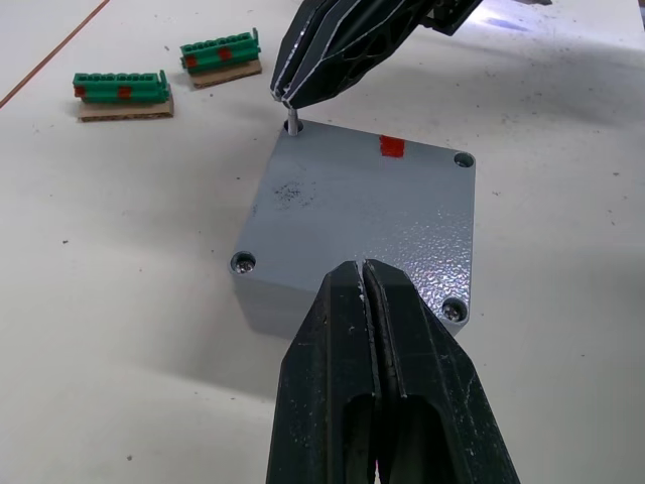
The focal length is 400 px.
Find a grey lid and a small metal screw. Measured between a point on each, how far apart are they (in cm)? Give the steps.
Grey lid: at (362, 212), depth ≈ 13.5 cm
Small metal screw: at (292, 123), depth ≈ 14.7 cm
Gap across the image ≈ 4.2 cm
Depth gap = 14.7 - 13.5 = 1.2 cm
Straight-line distance = √(gap across the image² + depth gap²) = √(4.2² + 1.2²) = 4.4 cm
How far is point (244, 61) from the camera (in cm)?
24.6
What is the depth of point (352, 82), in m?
0.155
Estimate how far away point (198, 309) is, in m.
0.173
